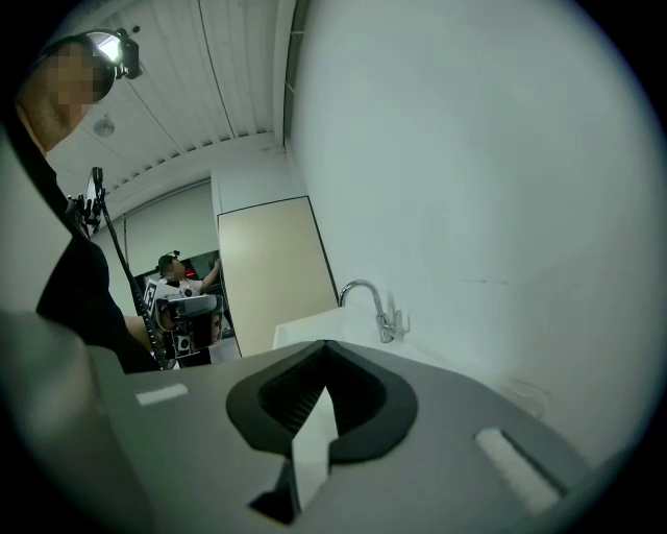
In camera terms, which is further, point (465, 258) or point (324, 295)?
point (324, 295)

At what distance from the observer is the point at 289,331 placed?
2.607 ft

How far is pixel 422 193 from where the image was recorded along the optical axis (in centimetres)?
32.6

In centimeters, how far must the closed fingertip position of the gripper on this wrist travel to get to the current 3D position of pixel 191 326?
26.5

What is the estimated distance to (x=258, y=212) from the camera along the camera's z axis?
146.8 centimetres

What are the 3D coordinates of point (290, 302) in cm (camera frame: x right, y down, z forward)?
(-32.8, 35.1, 128.7)

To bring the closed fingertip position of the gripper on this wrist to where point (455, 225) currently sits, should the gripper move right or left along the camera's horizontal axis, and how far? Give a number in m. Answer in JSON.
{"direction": "right", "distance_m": 0.268}

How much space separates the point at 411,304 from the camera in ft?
1.527

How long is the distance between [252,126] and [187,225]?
1.685 m

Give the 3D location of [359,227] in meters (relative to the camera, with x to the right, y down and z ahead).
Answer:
(0.138, -0.154, 0.700)

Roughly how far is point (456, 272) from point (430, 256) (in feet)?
0.261

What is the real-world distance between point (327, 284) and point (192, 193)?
2.493 metres

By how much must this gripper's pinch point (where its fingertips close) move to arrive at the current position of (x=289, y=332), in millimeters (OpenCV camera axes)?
(-203, 322, 673)

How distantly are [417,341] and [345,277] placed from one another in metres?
0.676

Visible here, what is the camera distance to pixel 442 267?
12.82 inches

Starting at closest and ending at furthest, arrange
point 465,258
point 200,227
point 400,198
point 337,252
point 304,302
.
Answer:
point 465,258 → point 400,198 → point 337,252 → point 304,302 → point 200,227

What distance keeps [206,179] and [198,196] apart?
28.7cm

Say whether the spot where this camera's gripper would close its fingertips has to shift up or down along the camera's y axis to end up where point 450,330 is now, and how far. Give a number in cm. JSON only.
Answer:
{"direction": "down", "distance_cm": 12.2}

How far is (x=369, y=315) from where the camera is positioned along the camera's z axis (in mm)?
732

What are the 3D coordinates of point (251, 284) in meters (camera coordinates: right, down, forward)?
(-0.672, 0.197, 1.282)

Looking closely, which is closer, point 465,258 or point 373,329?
point 465,258

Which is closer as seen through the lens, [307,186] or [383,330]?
[383,330]

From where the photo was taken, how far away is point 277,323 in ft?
4.029

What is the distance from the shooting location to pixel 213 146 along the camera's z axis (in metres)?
1.603

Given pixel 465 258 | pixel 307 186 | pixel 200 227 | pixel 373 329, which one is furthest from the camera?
pixel 200 227

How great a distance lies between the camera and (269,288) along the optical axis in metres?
1.296

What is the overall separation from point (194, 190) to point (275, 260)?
78.98 inches
